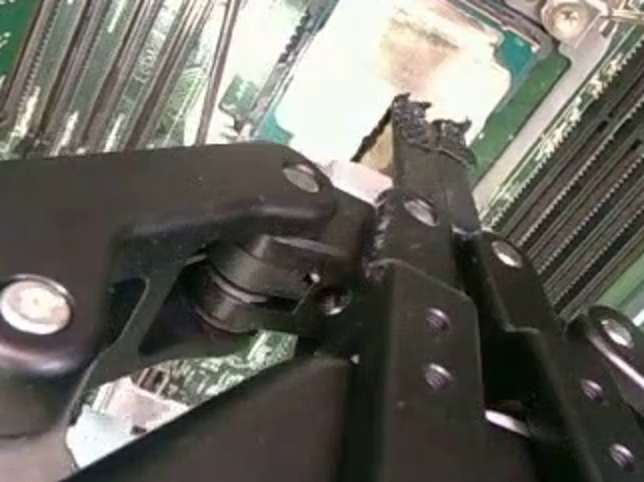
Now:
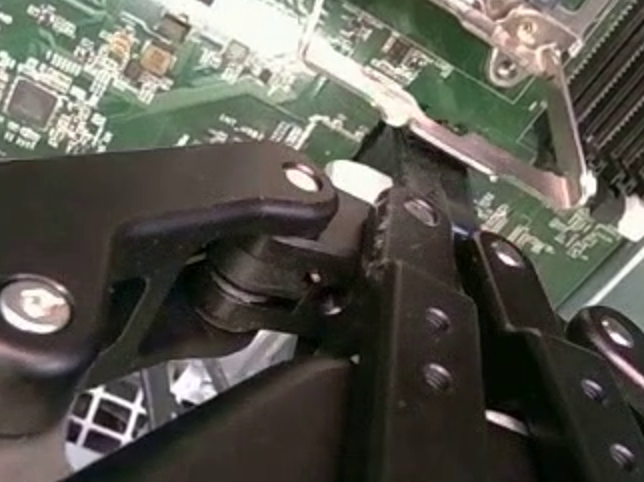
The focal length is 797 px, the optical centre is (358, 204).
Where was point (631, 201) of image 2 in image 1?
hidden
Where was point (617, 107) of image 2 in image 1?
hidden
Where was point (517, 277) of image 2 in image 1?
on the gripper
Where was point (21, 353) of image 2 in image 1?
on the gripper
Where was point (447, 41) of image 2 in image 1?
hidden
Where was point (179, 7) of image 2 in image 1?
hidden
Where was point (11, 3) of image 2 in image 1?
out of view
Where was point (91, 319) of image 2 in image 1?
on the gripper
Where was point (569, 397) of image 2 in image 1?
on the gripper
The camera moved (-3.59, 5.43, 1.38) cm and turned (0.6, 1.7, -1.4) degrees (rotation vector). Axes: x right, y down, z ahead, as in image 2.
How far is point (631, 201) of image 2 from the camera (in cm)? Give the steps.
Match in image 1: hidden, so can't triangulate
Estimated depth ≈ 20.8 cm
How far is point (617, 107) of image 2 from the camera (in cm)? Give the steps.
Match in image 1: hidden, so can't triangulate
Estimated depth ≈ 20.5 cm
